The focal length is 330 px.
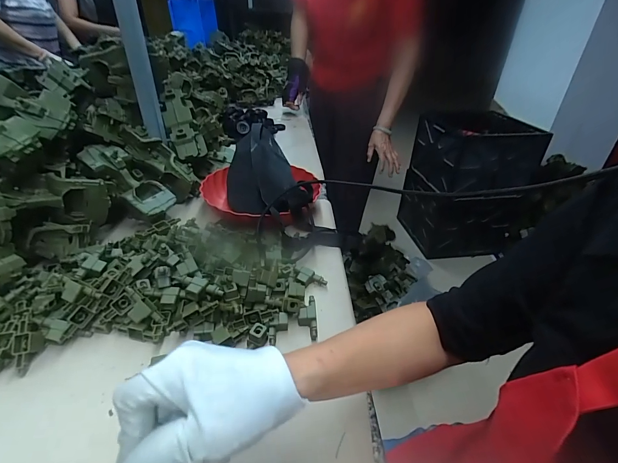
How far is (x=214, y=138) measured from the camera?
835 mm

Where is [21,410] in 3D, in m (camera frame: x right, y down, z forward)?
(-0.298, 0.186, 0.346)

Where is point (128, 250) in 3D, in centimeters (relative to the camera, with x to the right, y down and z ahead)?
(-29.0, 3.0, 53.8)

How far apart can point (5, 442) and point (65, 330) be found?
0.118 m

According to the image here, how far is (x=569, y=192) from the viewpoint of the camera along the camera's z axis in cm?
171.2

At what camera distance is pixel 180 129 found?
2.343 ft

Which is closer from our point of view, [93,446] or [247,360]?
[247,360]

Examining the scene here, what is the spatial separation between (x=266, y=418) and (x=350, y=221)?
145.4 cm

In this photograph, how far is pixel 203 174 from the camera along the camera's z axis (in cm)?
78.3

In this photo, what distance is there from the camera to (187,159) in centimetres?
71.1

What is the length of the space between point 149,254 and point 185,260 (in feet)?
0.175

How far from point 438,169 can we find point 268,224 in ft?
4.037

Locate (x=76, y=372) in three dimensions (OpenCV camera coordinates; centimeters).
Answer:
(-26.9, 16.4, 38.7)

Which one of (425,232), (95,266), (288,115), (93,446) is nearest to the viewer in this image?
(93,446)

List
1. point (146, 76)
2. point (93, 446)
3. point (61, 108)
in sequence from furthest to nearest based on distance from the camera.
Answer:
point (146, 76), point (61, 108), point (93, 446)

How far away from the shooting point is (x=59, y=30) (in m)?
1.620

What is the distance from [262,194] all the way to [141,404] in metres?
0.440

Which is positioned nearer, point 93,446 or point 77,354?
point 93,446

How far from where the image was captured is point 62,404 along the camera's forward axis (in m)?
0.355

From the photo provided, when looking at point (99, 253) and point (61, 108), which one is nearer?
point (99, 253)

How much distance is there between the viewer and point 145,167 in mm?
674

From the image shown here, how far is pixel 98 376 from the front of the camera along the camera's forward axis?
1.255 ft

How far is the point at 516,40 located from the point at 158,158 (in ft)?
7.053
